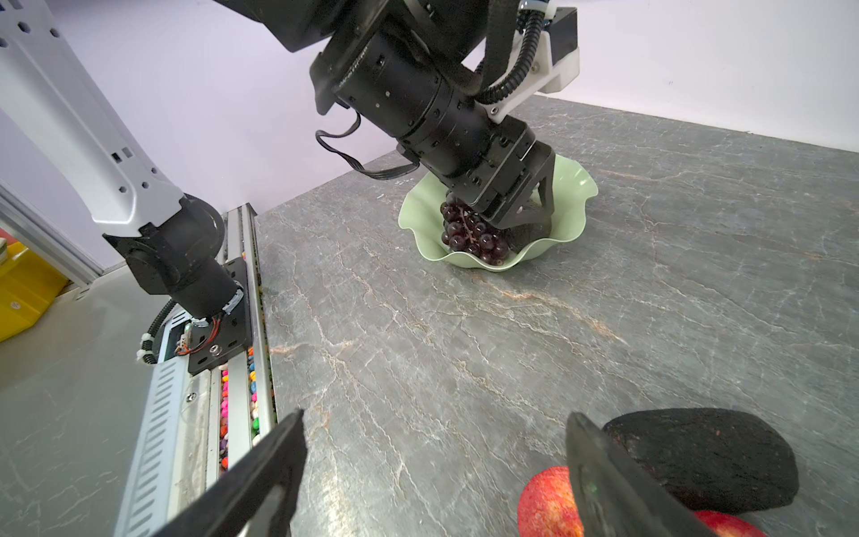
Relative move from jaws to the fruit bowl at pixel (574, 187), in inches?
6.6 inches right, 0.0 inches up and 11.2 inches forward, relative to the hand.
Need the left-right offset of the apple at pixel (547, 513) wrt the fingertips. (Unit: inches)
From here, 2.5 inches right.
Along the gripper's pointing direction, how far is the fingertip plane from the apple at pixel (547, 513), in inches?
0.9 inches or so.
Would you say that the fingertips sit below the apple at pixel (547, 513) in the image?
No.
